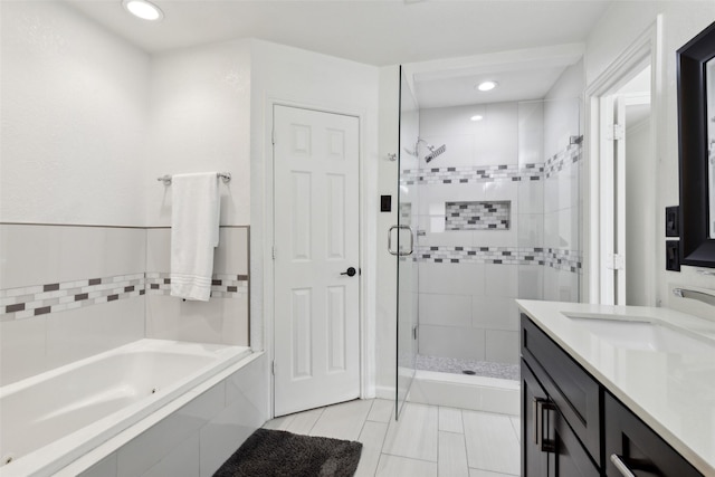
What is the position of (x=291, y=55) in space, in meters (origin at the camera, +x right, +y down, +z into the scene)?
(-0.44, -1.22, 2.19)

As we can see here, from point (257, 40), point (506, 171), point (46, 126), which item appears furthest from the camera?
point (506, 171)

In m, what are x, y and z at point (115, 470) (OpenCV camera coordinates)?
(-0.84, 0.80, 1.14)

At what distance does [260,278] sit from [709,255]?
2.08 metres

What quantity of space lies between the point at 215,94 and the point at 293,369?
189 cm

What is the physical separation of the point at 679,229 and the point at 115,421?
7.20ft

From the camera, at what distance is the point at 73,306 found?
1.81 m

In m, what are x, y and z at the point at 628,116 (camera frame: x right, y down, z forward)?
(1.77, -0.80, 2.15)

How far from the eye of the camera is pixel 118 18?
190 cm

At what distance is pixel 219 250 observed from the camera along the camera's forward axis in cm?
216

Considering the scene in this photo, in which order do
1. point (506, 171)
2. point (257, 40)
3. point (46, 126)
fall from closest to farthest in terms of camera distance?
1. point (46, 126)
2. point (257, 40)
3. point (506, 171)

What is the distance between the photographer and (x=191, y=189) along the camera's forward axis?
212 centimetres

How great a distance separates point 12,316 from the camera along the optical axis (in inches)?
61.2

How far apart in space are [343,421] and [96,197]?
2.04 m

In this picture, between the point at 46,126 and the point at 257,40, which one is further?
the point at 257,40

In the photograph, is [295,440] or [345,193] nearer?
[295,440]

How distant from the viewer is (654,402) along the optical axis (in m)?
0.56

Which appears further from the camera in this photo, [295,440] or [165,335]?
[165,335]

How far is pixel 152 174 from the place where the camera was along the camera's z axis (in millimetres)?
2279

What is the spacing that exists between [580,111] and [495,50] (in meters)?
0.68

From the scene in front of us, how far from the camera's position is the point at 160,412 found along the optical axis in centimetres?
138

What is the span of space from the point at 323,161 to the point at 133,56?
1415 mm

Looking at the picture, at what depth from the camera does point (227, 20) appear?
76.1 inches
